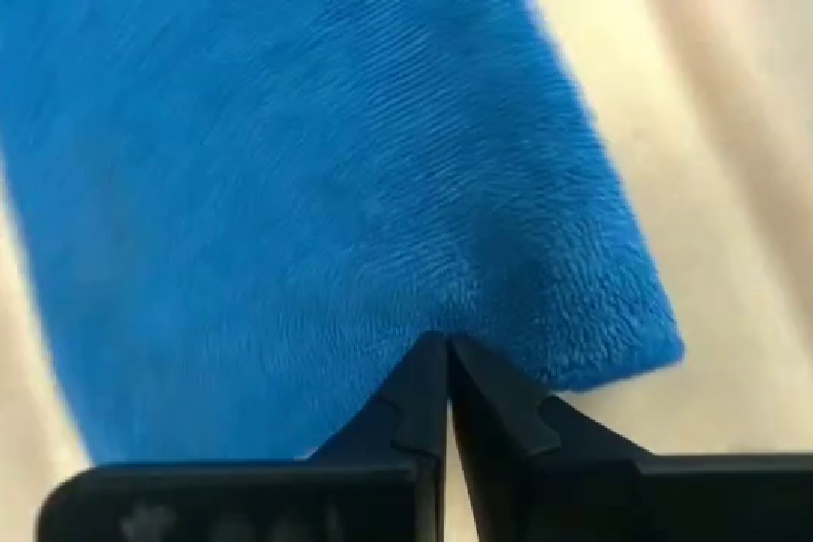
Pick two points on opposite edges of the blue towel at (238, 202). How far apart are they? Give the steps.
Physical size ≈ 14.0 cm
Edge pixels: (28, 251), (588, 122)
Apparent size = sqrt((588 - 28)^2 + (251 - 122)^2) = 575 px
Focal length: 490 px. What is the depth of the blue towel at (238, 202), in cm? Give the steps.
Distance = focal length * physical size / apparent size = 490 * 14.0 / 575 = 11.9 cm
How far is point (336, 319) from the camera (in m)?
0.112
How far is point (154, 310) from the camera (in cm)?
11.8
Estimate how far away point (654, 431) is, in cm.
10.5
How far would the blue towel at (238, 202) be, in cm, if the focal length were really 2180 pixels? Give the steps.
Distance = focal length * physical size / apparent size = 2180 * 14.0 / 575 = 53.1 cm
